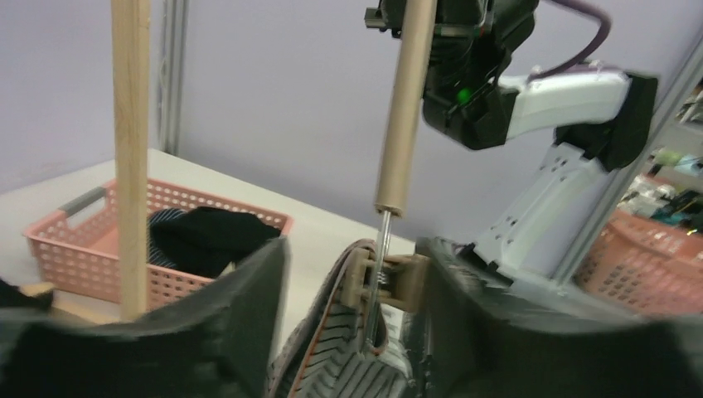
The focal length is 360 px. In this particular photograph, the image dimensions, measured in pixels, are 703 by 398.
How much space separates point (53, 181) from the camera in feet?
2.170

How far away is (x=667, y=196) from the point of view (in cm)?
111.4

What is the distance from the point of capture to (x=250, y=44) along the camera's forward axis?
811 mm

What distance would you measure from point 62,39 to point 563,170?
844mm

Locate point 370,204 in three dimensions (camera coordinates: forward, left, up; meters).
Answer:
(0.886, -0.032, -0.011)

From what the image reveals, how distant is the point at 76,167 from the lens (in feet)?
2.351

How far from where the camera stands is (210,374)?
0.235ft

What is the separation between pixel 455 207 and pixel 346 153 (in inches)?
11.29

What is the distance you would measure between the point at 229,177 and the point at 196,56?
11.64 inches

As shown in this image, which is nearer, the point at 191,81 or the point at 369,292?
the point at 369,292

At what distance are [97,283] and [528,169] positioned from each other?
78.8 cm

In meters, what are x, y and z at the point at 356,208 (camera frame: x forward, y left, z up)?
(0.899, 0.002, -0.021)

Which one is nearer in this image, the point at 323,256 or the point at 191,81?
the point at 323,256

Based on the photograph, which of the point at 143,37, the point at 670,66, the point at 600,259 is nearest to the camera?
the point at 143,37

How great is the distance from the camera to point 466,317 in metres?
0.076

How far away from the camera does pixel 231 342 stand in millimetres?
82

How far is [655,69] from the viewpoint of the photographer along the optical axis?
0.659 m
